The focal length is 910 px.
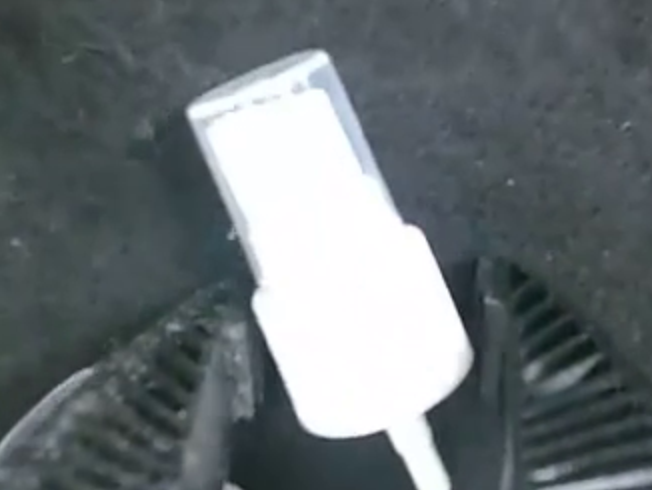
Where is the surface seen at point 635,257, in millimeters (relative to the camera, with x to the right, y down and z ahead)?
(43, 2, 125)

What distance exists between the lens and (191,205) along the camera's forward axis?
4.56 inches

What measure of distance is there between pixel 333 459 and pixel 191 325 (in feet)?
0.103

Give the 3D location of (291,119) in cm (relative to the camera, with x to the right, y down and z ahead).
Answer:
(-0.4, -1.4, 9.8)

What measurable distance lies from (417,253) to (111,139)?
4.1 centimetres

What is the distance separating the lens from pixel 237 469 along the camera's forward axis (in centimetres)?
12.9

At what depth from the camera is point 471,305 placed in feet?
0.403

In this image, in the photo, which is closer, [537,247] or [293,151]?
[293,151]

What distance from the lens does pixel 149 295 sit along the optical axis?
0.390 feet

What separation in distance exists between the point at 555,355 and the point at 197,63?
5.5 centimetres

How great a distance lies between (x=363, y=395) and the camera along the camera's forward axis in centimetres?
10.1

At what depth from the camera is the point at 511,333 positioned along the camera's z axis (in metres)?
0.109

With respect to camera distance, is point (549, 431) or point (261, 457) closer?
point (549, 431)

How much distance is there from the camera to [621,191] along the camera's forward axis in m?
0.122

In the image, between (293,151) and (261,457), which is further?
(261,457)

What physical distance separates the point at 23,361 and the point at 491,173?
6.5 cm

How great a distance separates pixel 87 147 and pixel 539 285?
0.196 ft

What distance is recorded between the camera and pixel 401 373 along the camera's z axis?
101 millimetres

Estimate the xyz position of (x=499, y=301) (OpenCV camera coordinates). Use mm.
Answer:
(22, 7, 113)

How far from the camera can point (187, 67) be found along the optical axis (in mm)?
110

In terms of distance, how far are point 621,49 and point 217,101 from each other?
0.053 m
